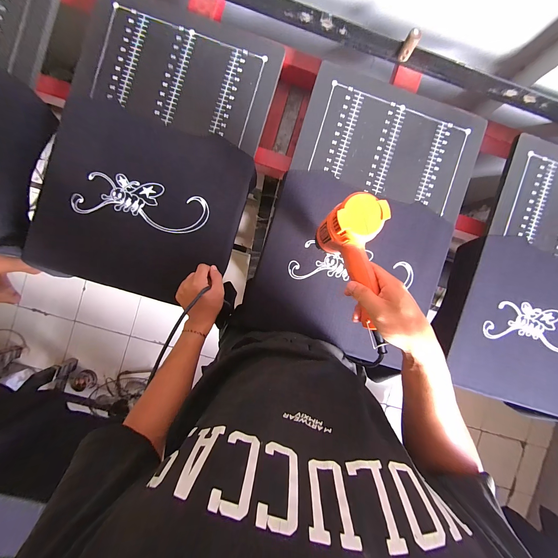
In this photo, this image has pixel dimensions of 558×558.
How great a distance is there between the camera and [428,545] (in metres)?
0.199

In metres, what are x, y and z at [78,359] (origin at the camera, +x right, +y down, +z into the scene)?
(-1.186, 0.479, 1.490)

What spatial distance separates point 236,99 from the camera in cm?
54.4

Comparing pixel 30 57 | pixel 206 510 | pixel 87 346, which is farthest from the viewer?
pixel 87 346

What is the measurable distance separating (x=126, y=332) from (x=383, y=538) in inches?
64.48

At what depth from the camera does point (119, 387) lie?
57.69 inches

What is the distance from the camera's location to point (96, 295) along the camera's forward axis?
4.828 feet

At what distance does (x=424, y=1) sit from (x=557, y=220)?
631 mm

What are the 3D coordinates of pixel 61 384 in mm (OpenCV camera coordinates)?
(-1221, 594, 1416)

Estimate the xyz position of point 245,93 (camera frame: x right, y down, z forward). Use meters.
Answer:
(-0.073, -0.401, 0.544)

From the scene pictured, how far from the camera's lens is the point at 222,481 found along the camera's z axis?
0.210 m

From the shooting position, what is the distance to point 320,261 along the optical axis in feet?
1.831

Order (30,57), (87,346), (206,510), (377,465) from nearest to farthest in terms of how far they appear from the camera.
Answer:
(206,510)
(377,465)
(30,57)
(87,346)

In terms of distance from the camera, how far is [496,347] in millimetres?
605

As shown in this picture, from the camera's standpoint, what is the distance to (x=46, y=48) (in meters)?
0.543

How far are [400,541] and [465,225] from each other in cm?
70.1

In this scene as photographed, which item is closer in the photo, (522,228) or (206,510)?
(206,510)

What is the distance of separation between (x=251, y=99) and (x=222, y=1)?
0.782ft

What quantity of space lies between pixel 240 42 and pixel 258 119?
158mm

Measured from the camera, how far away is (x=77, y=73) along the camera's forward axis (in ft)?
1.720

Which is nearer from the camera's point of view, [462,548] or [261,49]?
[462,548]

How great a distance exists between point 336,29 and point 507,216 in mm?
566

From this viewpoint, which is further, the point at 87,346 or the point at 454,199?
the point at 87,346
